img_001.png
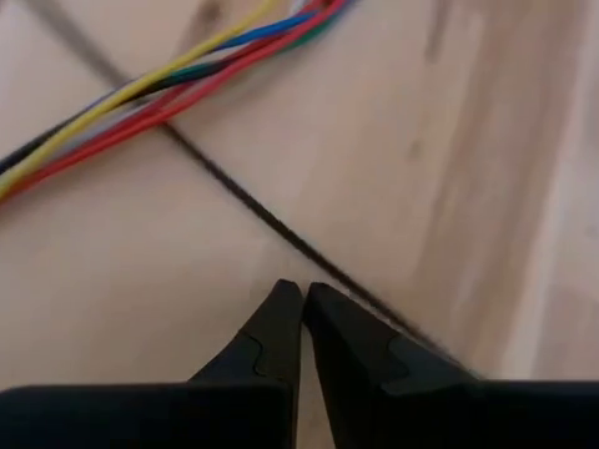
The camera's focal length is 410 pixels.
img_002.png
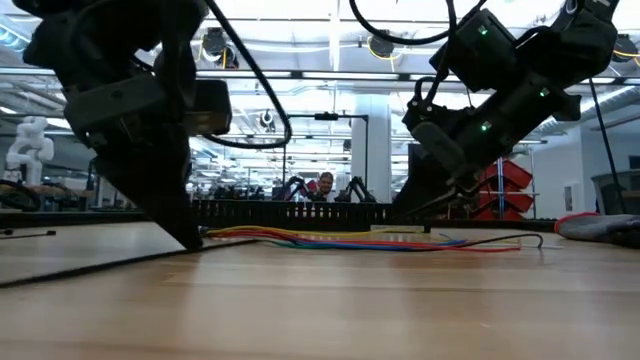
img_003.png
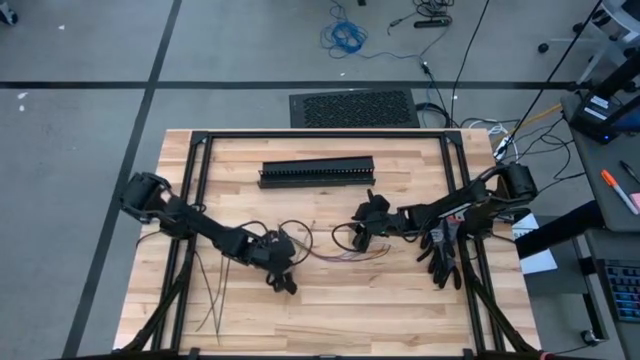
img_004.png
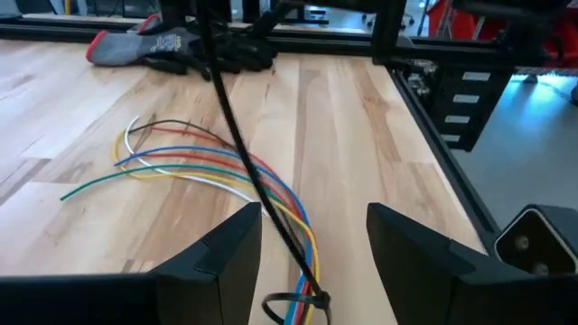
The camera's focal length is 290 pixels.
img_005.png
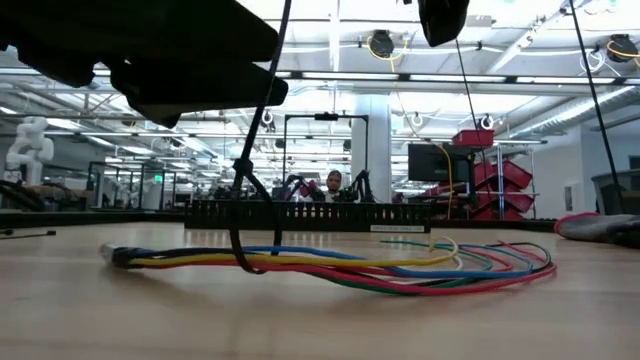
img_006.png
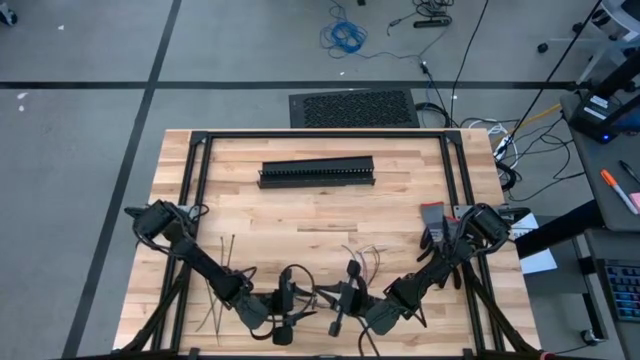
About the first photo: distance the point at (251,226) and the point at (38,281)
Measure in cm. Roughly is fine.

They're about 5 centimetres apart.

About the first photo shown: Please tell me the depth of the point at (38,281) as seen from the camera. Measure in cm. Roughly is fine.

It's roughly 9 centimetres from the lens.

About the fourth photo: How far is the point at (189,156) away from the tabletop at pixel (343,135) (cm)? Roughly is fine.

Somewhere around 16 centimetres.

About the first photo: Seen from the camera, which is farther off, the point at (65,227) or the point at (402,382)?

I think the point at (65,227).

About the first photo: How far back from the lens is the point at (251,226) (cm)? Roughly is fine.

Around 10 centimetres.

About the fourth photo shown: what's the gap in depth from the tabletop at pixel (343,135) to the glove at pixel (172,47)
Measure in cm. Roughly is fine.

by 11 centimetres

